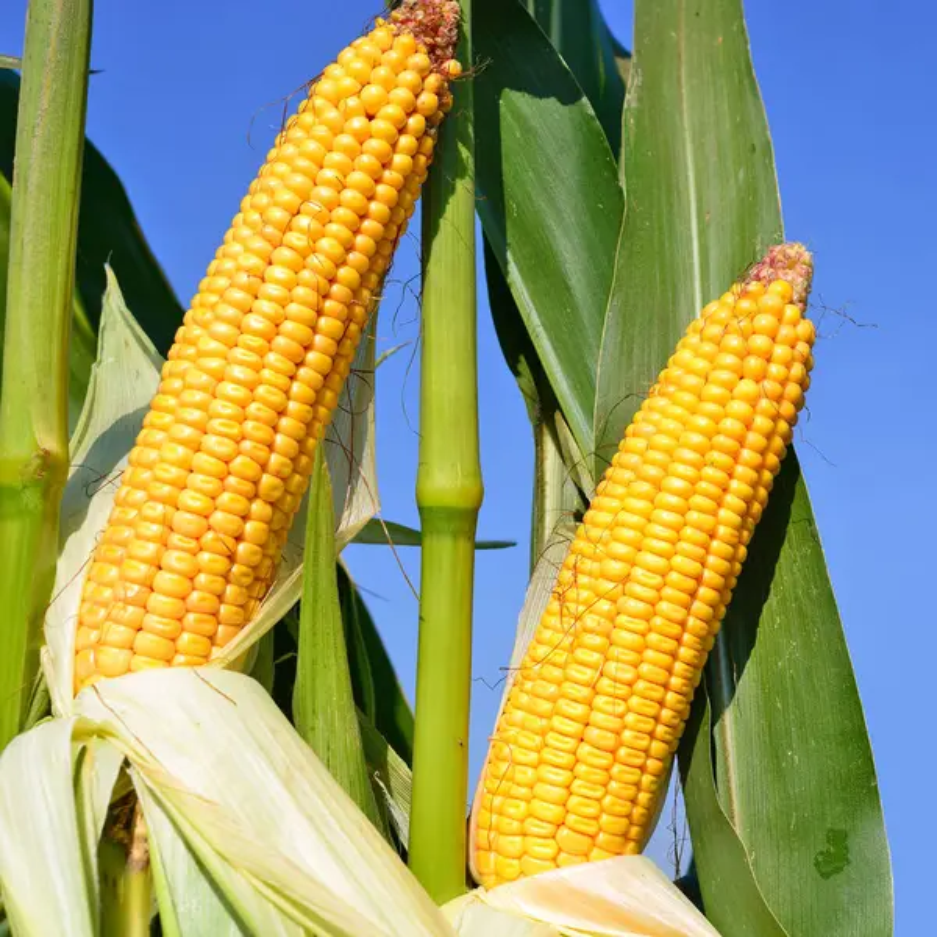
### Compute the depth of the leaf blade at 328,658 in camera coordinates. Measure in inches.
18.3 inches

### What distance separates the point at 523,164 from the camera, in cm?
57.3 centimeters

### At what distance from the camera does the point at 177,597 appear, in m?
0.464 meters

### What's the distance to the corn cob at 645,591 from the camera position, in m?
0.491 meters

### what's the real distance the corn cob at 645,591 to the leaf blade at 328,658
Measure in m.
0.090 meters

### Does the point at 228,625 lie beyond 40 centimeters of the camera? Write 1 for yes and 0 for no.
1

